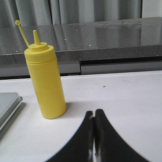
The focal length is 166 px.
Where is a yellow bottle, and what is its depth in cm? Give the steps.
Pixel: (45, 84)
Edge pixels: (28, 71), (57, 62)
Size in the image = √((57 − 28)² + (71 − 62)²) = 30 px
Actual size ≈ 6.2 cm
Distance from the camera = focal length × actual size / size in the image = 166 × 6.2 / 30 = 34.3 cm
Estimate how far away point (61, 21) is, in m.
1.12
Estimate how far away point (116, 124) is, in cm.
36.7
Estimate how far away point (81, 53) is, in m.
0.56
